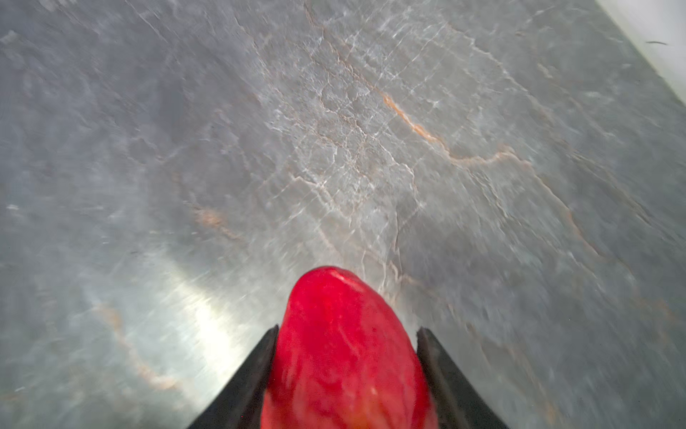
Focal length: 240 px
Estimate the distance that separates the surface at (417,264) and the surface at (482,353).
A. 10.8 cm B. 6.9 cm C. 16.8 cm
B

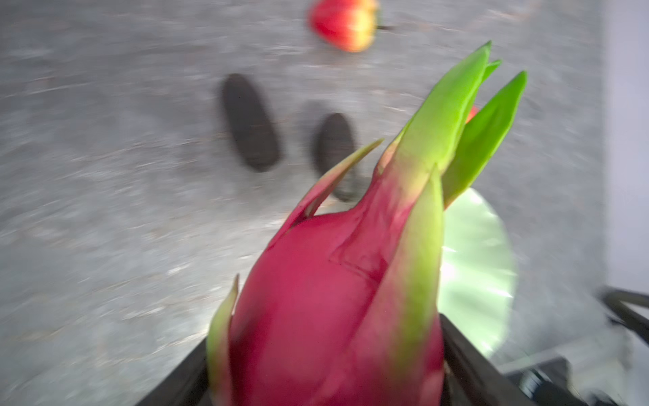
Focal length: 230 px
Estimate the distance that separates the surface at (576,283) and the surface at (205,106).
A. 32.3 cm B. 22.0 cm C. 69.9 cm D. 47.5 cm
C

